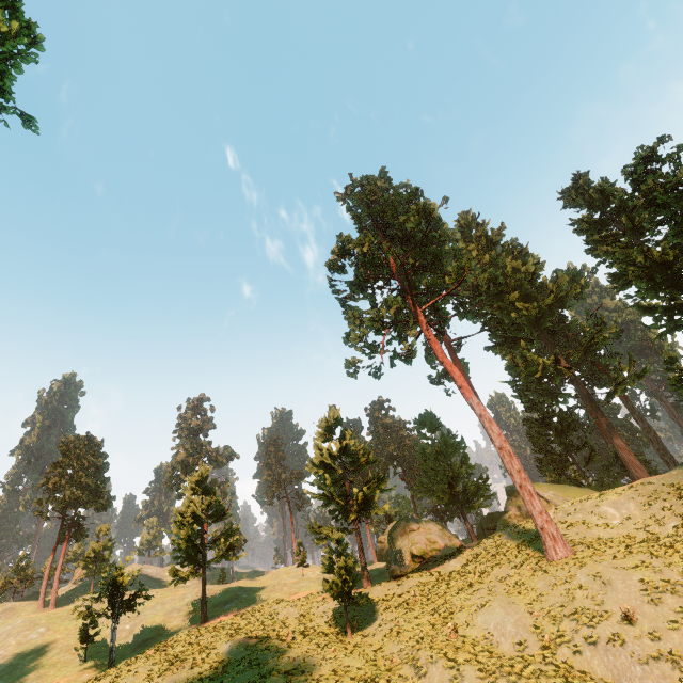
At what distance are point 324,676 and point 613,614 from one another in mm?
15312

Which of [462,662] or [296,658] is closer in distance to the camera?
[462,662]

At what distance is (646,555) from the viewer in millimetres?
20766

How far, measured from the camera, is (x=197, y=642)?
84.5 ft

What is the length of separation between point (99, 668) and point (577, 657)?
34.5 m

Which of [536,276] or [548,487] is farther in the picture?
[536,276]

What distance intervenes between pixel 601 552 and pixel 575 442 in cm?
6087

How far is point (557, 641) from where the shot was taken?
16812mm

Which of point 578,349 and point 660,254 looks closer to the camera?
point 660,254

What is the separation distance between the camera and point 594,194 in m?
48.5

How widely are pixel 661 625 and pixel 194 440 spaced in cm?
6736

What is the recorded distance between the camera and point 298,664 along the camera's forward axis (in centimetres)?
2002

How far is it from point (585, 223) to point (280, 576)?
7061cm

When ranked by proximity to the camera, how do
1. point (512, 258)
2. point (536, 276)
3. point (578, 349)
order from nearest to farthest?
point (578, 349), point (536, 276), point (512, 258)

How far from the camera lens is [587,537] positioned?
81.9 ft

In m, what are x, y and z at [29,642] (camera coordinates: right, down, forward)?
(-31.91, 30.82, 34.91)

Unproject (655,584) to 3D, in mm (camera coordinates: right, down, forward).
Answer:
(16537, 12775, 17969)

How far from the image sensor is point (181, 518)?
111ft

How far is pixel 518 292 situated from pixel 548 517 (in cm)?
3428

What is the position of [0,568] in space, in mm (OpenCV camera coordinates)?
(-73635, 48975, 73750)

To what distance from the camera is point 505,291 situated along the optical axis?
50.2 m

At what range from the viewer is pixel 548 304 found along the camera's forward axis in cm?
4931

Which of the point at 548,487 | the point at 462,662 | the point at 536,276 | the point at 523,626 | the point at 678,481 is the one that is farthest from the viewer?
the point at 536,276
